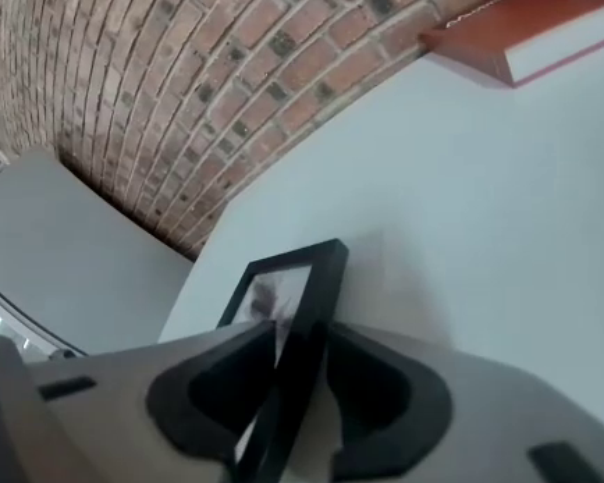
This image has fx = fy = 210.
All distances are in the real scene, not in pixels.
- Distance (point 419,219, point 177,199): 718 millimeters.
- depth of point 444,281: 94 millimeters.
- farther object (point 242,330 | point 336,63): Point 336,63.
